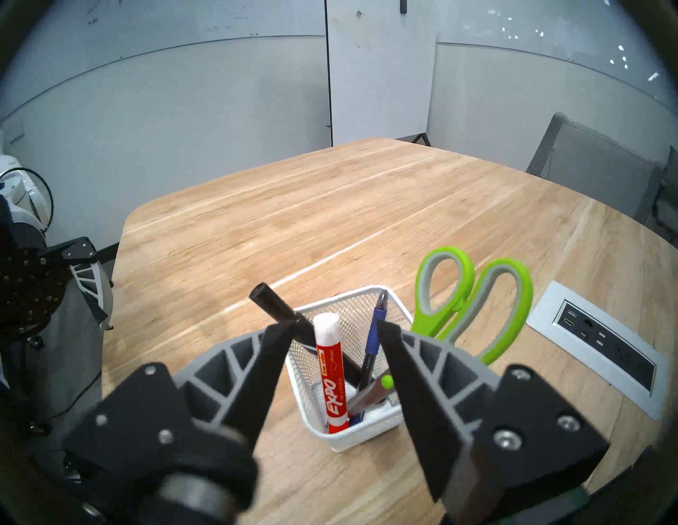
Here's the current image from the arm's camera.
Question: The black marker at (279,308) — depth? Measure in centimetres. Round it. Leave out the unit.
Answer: 17

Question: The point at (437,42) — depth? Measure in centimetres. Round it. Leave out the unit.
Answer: 215

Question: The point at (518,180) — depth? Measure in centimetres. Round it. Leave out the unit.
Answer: 65

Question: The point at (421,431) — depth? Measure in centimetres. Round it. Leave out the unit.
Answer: 7

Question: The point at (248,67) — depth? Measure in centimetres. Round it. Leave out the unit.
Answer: 161

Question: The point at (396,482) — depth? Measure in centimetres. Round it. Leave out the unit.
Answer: 19

